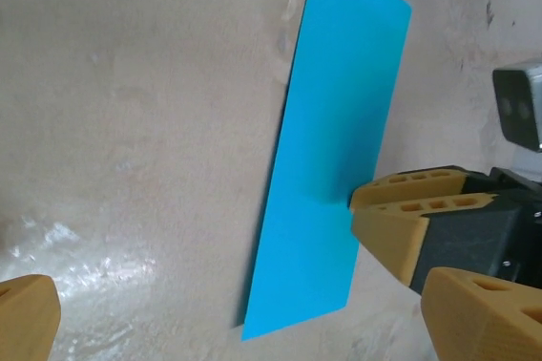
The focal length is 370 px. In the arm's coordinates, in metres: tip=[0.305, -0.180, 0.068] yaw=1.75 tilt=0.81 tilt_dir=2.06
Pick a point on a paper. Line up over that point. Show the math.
Paper: at (337, 143)
Where the gripper would land: (130, 224)
Offset right in the image ≈ 0.128 m
Offset up in the image ≈ 0.011 m
Image right, in the arm's axes = (cos(yaw), sin(yaw)) = (cos(1.75), sin(1.75)) = (-0.178, 0.984)
Image up, in the arm's axes = (-sin(yaw), cos(yaw)) = (-0.984, -0.178)
Move = offset right × image right + offset up × image up = 0.128 × (-0.178, 0.984) + 0.011 × (-0.984, -0.178) = (-0.034, 0.124) m
Goal = tip + move = (0.305, -0.180) + (-0.034, 0.124) = (0.271, -0.056) m
Distance to move = √((-0.034)² + 0.124²) = 0.129 m
Already lined up (within 0.02 m)? 0.129 ≥ 0.02, so no
